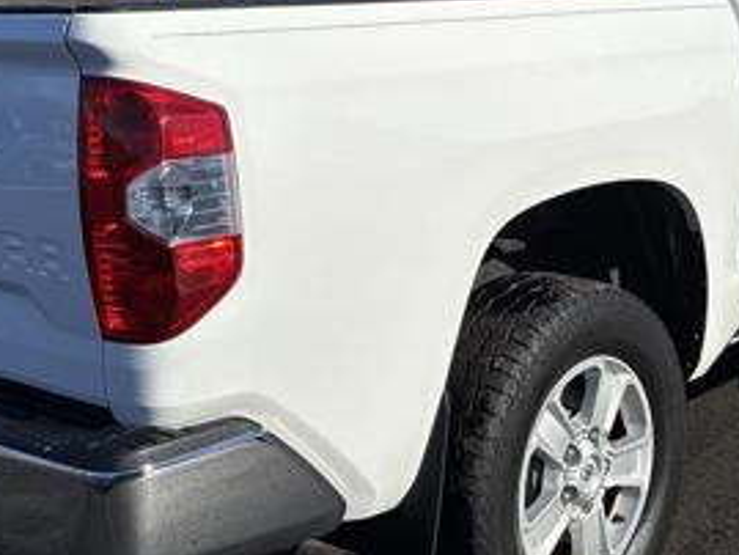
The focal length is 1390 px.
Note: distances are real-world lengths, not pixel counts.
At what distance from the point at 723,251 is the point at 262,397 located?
4.91 ft

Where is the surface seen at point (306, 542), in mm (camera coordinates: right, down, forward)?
(-122, 514, 2792)

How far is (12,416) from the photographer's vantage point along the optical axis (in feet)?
8.49

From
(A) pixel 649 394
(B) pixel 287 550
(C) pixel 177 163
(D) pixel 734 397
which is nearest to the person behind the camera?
(C) pixel 177 163

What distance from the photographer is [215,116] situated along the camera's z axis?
230cm

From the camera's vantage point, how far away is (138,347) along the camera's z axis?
2.37 metres

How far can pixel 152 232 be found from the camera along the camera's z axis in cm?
232

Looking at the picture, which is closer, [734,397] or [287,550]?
[287,550]

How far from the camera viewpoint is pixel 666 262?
3524 mm

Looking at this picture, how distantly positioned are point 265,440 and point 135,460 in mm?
249

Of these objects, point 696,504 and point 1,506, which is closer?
point 1,506

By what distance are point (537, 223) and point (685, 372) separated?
34.1 inches

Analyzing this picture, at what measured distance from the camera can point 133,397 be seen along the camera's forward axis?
7.88 feet

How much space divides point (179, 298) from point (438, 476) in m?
0.74

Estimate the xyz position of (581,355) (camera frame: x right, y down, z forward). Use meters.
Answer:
(0.46, 0.17, 3.05)

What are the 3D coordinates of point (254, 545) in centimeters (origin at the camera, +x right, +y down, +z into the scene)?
(-20, 47, 251)

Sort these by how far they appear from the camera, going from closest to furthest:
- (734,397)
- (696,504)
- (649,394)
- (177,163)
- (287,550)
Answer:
1. (177,163)
2. (287,550)
3. (649,394)
4. (696,504)
5. (734,397)

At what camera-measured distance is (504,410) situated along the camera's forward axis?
2854 mm

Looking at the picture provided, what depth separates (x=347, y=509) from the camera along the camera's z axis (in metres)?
2.66

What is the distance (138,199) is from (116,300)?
0.18 meters

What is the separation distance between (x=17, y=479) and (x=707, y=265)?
5.89ft

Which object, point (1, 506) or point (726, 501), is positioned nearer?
point (1, 506)

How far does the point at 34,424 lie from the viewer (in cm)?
253
